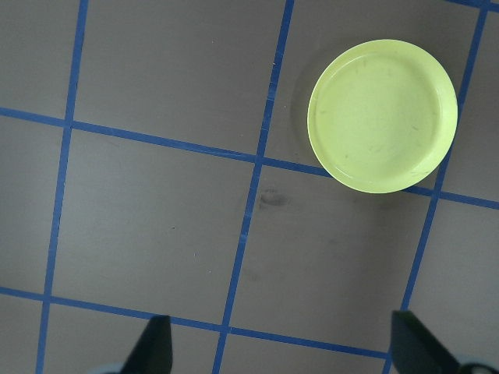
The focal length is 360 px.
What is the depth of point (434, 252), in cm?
48.7
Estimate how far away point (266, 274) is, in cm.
48.8
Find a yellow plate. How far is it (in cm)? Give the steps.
Pixel: (382, 118)
Edges: (382, 40), (382, 192)
Size in the image = 192 - 40 = 152 px
Physical size ~ 18.6 cm
Distance = focal length * physical size / size in the image = 360 * 18.6 / 152 = 44.1 cm
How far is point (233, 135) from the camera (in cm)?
45.8
